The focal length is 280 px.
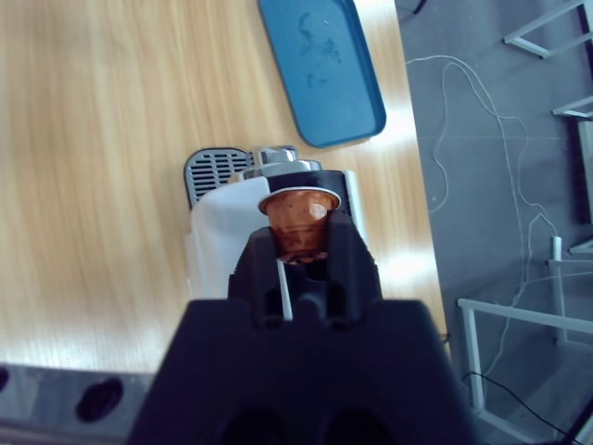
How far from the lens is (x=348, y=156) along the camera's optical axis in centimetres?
43.5

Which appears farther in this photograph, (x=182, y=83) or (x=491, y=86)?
(x=491, y=86)

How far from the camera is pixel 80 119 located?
27.6 cm

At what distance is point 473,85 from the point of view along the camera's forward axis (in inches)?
74.76

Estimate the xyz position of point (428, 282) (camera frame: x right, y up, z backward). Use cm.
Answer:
(22.9, -8.6, -50.6)

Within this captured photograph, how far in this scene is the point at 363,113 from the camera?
44.9 cm

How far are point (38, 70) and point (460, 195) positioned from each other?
6.470ft

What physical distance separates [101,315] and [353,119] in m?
0.422

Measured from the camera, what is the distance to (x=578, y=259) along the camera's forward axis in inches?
101.84

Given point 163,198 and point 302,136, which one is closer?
point 163,198

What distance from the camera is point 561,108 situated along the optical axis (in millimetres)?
2520

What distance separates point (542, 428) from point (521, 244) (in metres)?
1.587

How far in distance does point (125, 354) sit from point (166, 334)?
4.1 cm

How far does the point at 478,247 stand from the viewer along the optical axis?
1834mm

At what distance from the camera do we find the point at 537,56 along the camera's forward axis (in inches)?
95.55

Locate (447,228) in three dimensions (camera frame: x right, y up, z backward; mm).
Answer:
(877, 44, -1687)

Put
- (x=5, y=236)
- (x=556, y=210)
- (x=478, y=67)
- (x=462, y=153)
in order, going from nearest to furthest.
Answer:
(x=5, y=236), (x=462, y=153), (x=478, y=67), (x=556, y=210)
